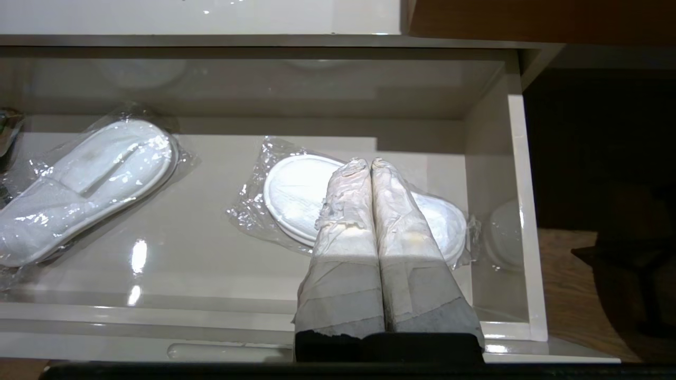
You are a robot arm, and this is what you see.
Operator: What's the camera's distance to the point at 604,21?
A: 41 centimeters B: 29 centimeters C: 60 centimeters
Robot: B
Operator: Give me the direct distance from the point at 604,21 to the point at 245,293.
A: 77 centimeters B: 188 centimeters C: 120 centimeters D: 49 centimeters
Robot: D
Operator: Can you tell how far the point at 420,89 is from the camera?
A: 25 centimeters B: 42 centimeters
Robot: B
